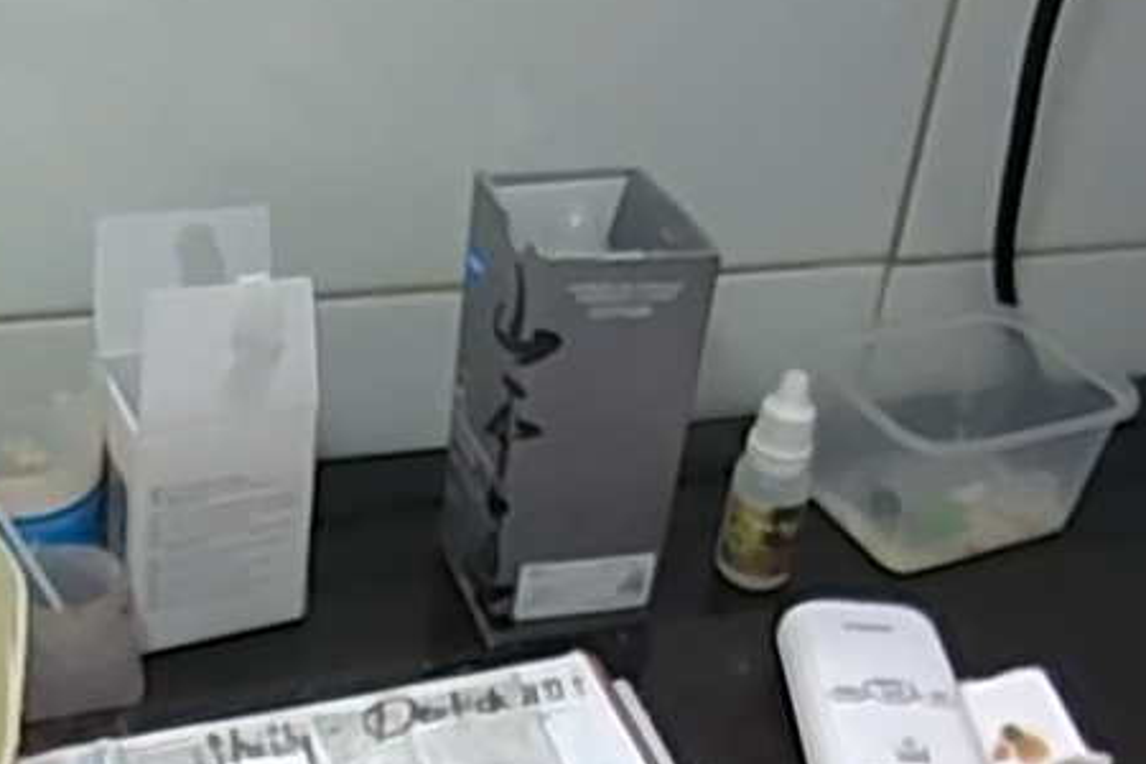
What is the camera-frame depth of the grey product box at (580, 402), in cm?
50.1
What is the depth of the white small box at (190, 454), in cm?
48.6
